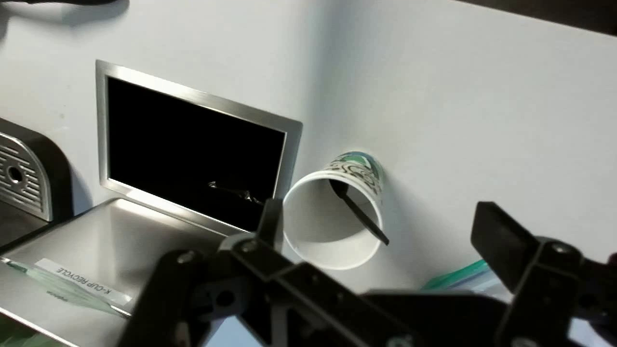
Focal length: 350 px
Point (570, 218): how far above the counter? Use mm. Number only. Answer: 0
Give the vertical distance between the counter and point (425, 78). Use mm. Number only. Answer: 0
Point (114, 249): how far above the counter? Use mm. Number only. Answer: 100
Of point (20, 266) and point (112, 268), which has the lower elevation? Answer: point (112, 268)
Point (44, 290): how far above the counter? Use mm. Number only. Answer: 184
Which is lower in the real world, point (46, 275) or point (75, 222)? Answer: point (75, 222)
